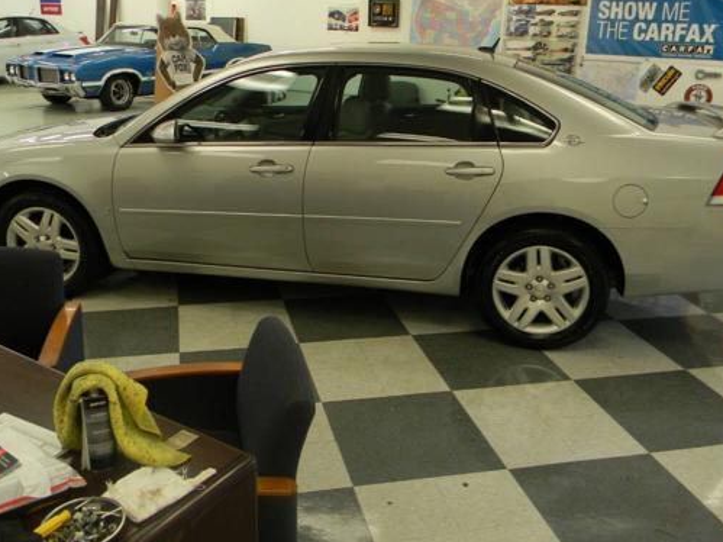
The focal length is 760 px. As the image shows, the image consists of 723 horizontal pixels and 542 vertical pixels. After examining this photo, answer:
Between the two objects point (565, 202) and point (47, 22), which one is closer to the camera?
point (565, 202)

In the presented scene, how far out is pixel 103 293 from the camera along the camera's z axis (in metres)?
4.21

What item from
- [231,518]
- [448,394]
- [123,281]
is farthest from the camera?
[123,281]

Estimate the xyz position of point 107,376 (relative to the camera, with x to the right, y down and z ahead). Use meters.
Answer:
(-0.50, 0.20, 1.47)

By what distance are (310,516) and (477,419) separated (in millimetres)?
888

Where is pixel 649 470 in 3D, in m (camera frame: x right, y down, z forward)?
(1.03, 0.71, 2.77)

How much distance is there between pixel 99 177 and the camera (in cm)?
378

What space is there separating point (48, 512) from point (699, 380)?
295cm

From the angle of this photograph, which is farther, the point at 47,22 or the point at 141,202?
the point at 47,22

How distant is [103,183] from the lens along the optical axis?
3788mm

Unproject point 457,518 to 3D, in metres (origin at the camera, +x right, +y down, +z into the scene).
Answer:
(0.31, 0.79, 2.48)

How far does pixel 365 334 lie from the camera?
381 cm

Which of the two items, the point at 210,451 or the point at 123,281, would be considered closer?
the point at 210,451

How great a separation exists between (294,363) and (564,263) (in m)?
2.11

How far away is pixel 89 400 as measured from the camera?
144 cm

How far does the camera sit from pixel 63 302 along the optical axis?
2.51 metres

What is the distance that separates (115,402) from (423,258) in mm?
2311

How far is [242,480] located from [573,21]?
7962 millimetres

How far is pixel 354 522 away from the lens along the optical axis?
2441mm

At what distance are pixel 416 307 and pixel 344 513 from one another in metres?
1.79

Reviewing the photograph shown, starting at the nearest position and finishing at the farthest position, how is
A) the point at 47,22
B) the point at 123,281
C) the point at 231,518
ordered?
the point at 231,518
the point at 123,281
the point at 47,22

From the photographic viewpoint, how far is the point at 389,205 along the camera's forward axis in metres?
3.51

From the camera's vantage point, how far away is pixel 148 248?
12.8ft
